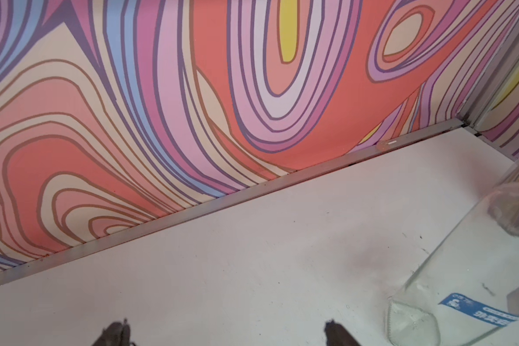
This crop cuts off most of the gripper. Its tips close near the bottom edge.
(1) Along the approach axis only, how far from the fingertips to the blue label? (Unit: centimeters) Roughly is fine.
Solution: 9 centimetres
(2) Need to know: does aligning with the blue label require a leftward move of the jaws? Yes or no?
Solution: No
